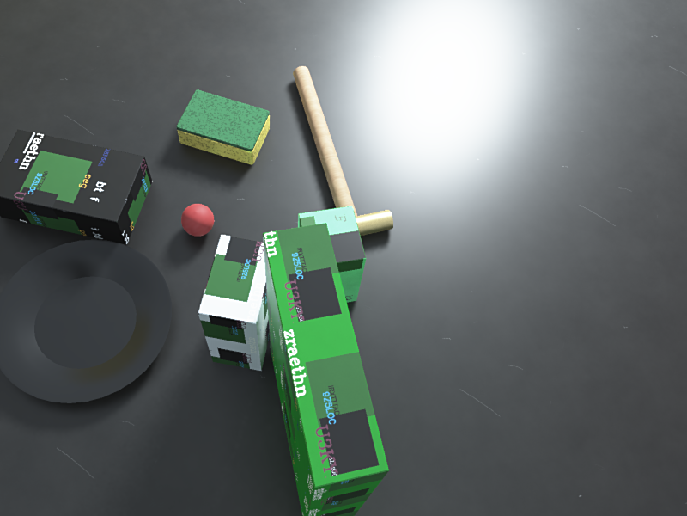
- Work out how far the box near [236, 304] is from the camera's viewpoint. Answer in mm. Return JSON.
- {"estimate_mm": 699}
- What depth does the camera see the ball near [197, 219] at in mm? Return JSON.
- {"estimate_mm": 874}
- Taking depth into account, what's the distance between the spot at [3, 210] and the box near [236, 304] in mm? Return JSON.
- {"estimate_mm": 393}
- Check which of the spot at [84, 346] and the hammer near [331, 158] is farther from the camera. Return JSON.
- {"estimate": "hammer near [331, 158]"}
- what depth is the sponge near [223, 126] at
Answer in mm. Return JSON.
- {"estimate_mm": 947}
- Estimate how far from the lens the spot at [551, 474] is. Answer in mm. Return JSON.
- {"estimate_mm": 801}
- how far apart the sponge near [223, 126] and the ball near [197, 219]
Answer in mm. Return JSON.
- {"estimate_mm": 154}
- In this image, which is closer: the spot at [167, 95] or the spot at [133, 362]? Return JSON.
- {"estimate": "spot at [133, 362]"}
